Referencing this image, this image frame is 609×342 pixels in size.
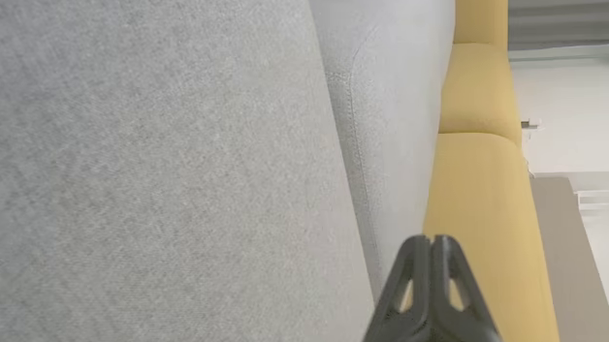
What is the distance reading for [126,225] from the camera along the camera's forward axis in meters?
0.188

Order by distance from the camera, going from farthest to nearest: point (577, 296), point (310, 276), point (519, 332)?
point (577, 296), point (519, 332), point (310, 276)

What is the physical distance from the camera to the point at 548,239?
1.575 m

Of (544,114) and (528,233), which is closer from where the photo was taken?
(528,233)

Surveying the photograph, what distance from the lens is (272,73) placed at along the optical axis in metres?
0.305

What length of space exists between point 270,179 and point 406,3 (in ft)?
3.000

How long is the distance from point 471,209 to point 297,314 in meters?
1.098

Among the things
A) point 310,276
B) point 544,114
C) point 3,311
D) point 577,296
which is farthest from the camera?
point 544,114

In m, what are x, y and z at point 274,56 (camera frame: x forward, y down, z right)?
(0.311, -0.070, -0.016)

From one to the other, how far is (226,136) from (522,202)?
1.257 metres

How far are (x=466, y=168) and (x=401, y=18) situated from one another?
684mm

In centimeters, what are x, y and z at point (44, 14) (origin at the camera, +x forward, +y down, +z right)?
(16.4, -4.6, -7.5)

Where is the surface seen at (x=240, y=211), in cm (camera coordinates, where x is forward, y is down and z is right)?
(25.6, 2.1, -3.1)

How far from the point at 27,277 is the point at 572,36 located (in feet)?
13.075

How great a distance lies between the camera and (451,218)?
1267 millimetres

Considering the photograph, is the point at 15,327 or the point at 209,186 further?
the point at 209,186

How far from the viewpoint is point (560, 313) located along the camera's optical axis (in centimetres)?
126.7

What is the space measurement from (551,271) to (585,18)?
2.696m

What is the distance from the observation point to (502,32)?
8.949 feet

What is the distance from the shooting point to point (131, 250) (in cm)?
18.8

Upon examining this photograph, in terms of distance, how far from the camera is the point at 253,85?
0.913ft

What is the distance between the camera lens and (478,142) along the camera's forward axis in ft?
5.436

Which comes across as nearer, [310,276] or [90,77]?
[90,77]
